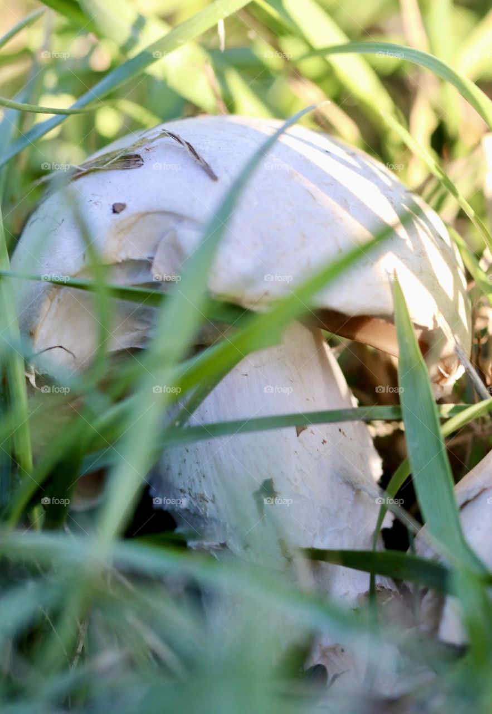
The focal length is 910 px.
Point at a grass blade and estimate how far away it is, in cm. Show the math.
Location: (427, 441)
Opposite edges: (393, 283), (459, 561)
Apparent span = sqrt((459 - 393)^2 + (561 - 283)^2) = 286 px
True span ≈ 4.8 cm
Distance = focal length * true span / apparent span = 910 * 4.8 / 286 = 15.3 cm
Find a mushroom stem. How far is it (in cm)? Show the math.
Location: (279, 466)
Opposite edges: (283, 569), (287, 329)
Apparent span = sqrt((287 - 283)^2 + (569 - 329)^2) = 240 px
True span ≈ 5.0 cm
Distance = focal length * true span / apparent span = 910 * 5.0 / 240 = 19.0 cm
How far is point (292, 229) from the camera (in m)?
0.166
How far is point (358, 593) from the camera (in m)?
0.180
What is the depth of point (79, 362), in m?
0.191
